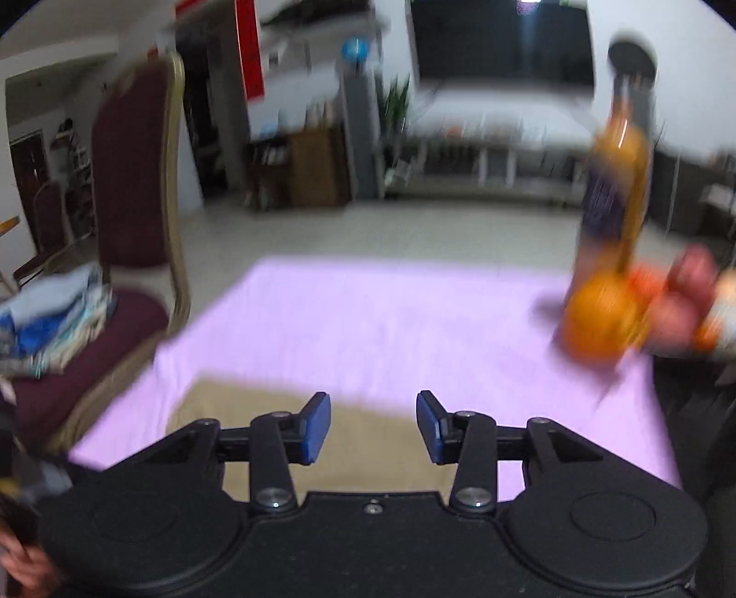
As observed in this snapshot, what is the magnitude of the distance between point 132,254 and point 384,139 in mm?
1904

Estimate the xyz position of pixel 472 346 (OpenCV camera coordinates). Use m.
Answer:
(0.121, 0.035, 0.421)

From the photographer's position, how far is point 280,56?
2.010 m

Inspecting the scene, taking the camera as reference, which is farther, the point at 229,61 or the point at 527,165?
the point at 229,61

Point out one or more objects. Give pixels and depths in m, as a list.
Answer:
- chair (134, 183): 0.490 m

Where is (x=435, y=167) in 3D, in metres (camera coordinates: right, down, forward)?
(0.404, -1.026, 2.142)

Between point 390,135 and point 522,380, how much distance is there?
210.1cm

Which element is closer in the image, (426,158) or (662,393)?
(662,393)

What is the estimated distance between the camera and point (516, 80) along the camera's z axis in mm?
1677

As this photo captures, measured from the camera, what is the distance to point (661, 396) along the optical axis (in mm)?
297

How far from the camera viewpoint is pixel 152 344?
18.53 inches

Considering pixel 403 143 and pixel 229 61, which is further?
pixel 229 61

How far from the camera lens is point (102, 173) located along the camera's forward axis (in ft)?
1.712

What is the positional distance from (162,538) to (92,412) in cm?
48.1

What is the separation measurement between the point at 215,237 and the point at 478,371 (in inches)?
90.99

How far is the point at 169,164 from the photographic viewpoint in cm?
46.0

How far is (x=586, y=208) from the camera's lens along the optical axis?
36.2 centimetres

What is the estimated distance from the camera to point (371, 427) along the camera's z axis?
0.331 metres
